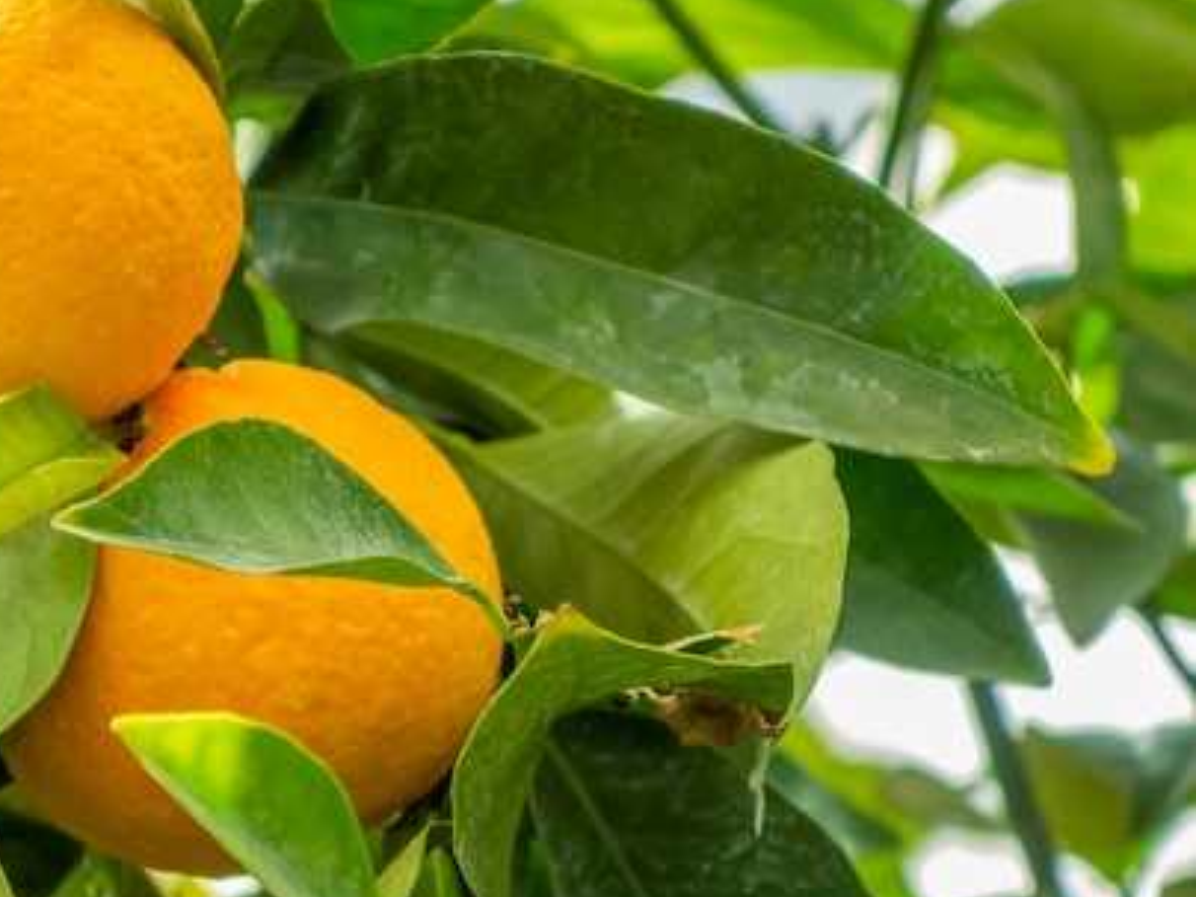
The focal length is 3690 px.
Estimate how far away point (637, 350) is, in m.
0.498
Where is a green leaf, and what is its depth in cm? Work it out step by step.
Position in the image: (652, 261)
Endpoints: (279, 149), (1102, 439)
Span in the image = sqrt((1102 - 279)**2 + (439 - 149)**2) = 873 px
True span ~ 11.8 cm
Distance = focal length * true span / span in the image = 3690 * 11.8 / 873 = 49.9 cm
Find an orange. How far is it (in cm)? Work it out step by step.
Position in the image: (267, 635)
Endpoints: (54, 818), (457, 481)
Span in the image = sqrt((457 - 54)**2 + (818 - 481)**2) = 525 px
True span ~ 6.7 cm
Distance = focal length * true span / span in the image = 3690 * 6.7 / 525 = 47.1 cm
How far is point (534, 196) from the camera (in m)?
0.513
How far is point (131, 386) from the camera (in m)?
0.484
